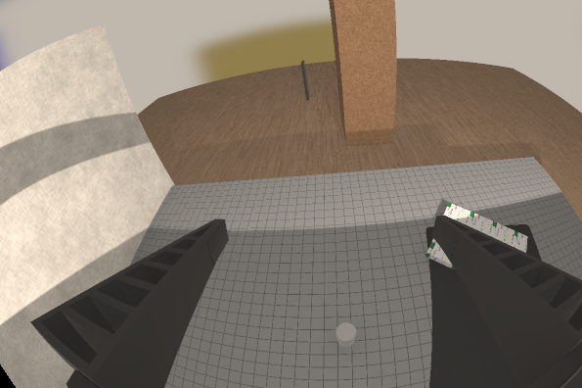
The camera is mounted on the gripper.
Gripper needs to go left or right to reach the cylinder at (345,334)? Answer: My answer: right.
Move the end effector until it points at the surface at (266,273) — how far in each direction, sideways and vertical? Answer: 10 cm left and 23 cm down should do it.
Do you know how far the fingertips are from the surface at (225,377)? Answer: roughly 35 cm
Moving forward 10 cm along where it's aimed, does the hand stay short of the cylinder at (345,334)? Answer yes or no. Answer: no
